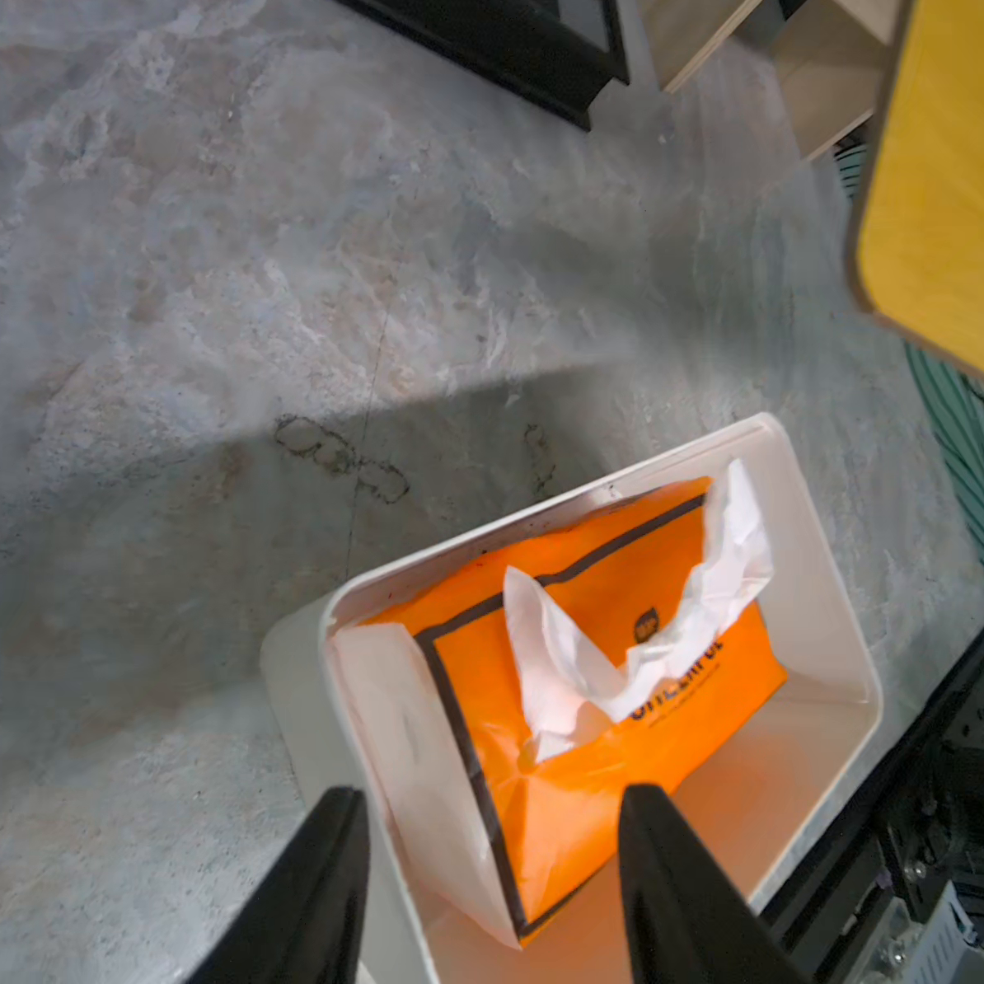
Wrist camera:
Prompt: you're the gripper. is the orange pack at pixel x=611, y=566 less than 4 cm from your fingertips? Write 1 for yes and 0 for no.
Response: 0

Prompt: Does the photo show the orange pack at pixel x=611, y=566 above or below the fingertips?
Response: above

